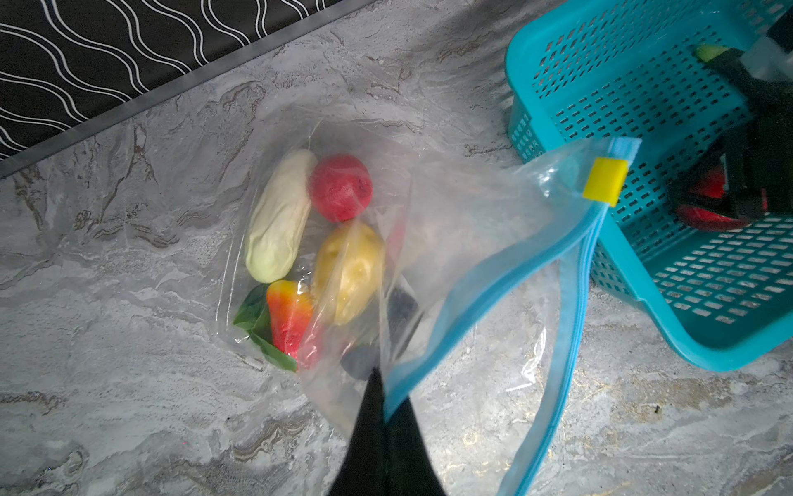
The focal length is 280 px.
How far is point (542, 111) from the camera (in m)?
0.20
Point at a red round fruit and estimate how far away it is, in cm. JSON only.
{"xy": [340, 181], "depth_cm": 25.8}
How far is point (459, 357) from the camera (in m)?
0.28
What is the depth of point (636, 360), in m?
0.28
